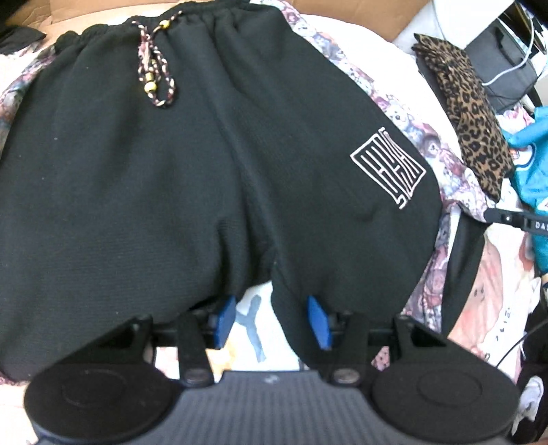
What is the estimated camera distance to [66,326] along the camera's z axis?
119 mm

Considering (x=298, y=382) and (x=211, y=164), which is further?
(x=211, y=164)

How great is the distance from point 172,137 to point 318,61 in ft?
0.700

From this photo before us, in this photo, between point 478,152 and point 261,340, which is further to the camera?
point 478,152

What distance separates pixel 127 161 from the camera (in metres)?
0.173

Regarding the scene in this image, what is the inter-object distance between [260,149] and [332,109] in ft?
0.362

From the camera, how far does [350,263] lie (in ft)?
0.642

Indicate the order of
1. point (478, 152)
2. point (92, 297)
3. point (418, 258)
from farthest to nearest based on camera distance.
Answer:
point (478, 152) → point (418, 258) → point (92, 297)

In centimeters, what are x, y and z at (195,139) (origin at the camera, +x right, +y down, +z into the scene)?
(-6.4, -8.7, 19.1)

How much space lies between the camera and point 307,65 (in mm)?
250

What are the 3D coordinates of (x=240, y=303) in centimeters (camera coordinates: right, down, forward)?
(-2.3, 4.2, 17.6)

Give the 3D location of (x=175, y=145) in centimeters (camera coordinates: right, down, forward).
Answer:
(-7.9, -8.1, 18.6)

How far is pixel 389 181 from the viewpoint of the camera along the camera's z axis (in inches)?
9.27

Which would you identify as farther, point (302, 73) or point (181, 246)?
point (302, 73)

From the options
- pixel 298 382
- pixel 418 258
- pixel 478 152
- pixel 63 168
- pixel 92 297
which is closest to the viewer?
pixel 298 382

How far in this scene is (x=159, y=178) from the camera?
0.177m

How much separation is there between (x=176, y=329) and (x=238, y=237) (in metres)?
0.084

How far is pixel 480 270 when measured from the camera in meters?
0.253

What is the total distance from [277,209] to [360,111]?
178mm

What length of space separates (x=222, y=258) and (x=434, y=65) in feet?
1.525

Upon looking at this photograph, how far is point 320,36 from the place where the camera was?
0.862ft

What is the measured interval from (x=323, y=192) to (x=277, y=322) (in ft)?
0.365

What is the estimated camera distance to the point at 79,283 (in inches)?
5.14
